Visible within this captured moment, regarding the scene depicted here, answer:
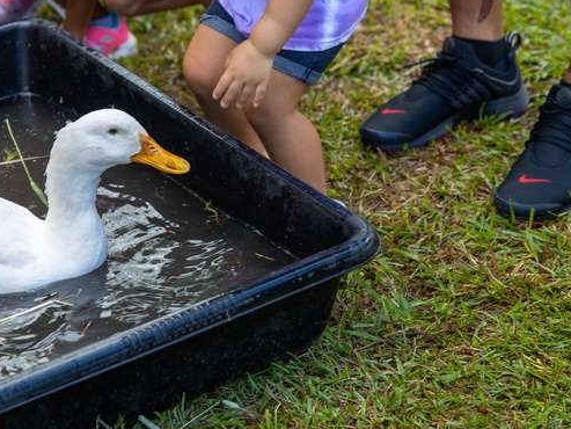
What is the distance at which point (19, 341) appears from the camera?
2.18 metres

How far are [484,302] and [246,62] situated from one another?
0.72m

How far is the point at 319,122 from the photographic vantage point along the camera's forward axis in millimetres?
3032

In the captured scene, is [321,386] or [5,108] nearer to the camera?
[321,386]

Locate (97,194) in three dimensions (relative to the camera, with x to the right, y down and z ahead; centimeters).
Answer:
(-44, -5, 270)

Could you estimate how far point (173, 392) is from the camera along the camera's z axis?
209 cm

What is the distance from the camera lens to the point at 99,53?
2803 millimetres

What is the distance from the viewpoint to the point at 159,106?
262 centimetres

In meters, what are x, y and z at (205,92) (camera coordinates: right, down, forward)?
(-0.18, -0.27, 2.55)

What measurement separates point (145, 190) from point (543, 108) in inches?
38.8

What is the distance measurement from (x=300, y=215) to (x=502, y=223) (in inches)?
22.3

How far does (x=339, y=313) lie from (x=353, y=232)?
28cm

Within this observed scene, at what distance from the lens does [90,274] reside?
2377mm

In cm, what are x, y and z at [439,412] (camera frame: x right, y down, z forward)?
(28, 36, 214)

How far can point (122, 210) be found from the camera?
2.63 metres

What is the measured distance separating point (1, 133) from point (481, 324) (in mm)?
1324

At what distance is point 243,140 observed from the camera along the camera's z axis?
2.74 m

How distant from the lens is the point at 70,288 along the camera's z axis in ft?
7.66

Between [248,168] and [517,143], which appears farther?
[517,143]

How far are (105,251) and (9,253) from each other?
0.22 m

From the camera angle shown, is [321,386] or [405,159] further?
[405,159]
